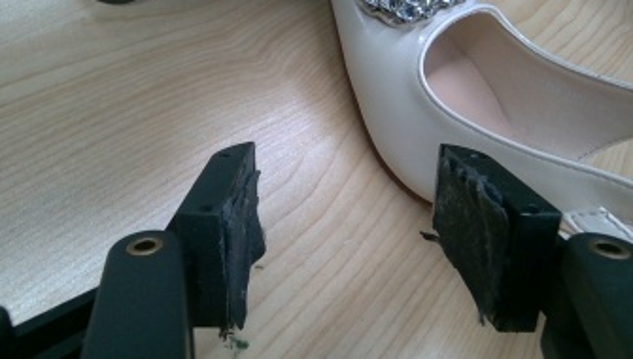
Pixel <101, 110> nearer to the lens than pixel <501, 55>?
Yes

How far does pixel <341, 210> lie from the point of view of this shot, in cm?
About 16.1 cm

Find the distance between pixel <341, 210> and pixel <352, 293>. (in cm)
About 3.1 cm

Now determine: pixel <106, 2> or pixel <632, 51>, which is farther from the camera?
Pixel <632, 51>

closest to cam between pixel <208, 182> and pixel <352, 293>?
Pixel <208, 182>

dist pixel <501, 55> to pixel <101, 110>, in cm?
About 16.7 cm

